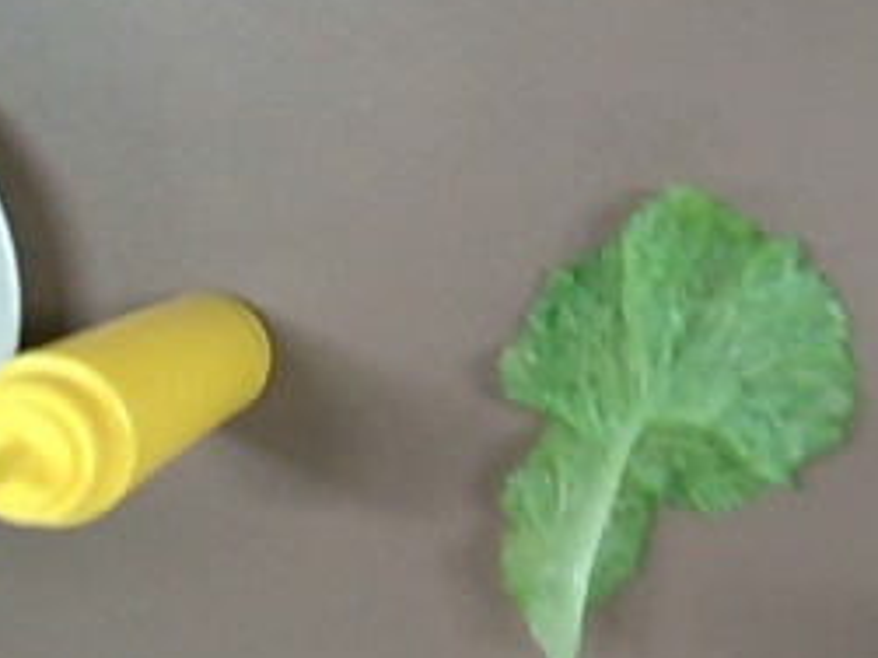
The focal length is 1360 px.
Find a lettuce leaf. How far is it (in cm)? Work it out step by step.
Position in the image: (680, 358)
Endpoints: (506, 520), (807, 265)
Apparent size = sqrt((807 - 506)^2 + (520 - 265)^2) = 394 px
Actual size ≈ 14.1 cm
Depth = focal length * actual size / apparent size = 1360 * 14.1 / 394 = 48.7 cm
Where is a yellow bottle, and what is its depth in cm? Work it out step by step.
Position in the image: (82, 414)
Endpoints: (58, 341), (155, 470)
Apparent size = sqrt((155 - 58)^2 + (470 - 341)^2) = 161 px
Actual size ≈ 4.5 cm
Depth = focal length * actual size / apparent size = 1360 * 4.5 / 161 = 38.0 cm
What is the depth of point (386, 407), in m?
0.50
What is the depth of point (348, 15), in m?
0.48
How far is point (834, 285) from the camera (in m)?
0.49
